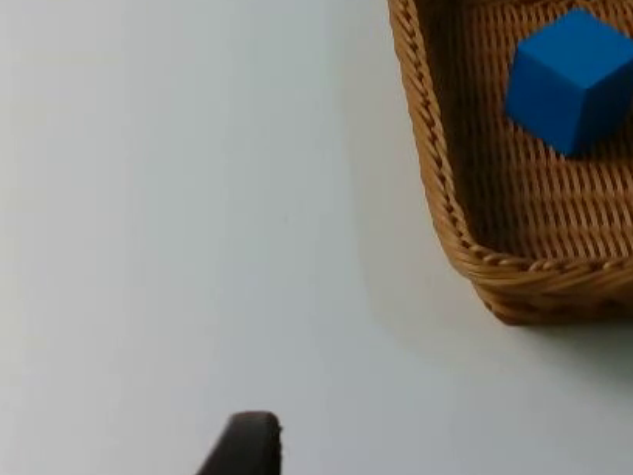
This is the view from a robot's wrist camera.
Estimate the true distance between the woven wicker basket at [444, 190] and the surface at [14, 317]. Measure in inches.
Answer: It's about 9 inches.
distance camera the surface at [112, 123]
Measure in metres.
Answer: Around 0.58 metres.
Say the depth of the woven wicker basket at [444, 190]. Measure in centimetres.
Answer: Its depth is about 45 centimetres.
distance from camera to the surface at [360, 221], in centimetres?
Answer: Somewhere near 52 centimetres.
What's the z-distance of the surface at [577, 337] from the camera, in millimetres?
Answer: 475 millimetres.
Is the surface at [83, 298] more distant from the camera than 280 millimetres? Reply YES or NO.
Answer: YES.
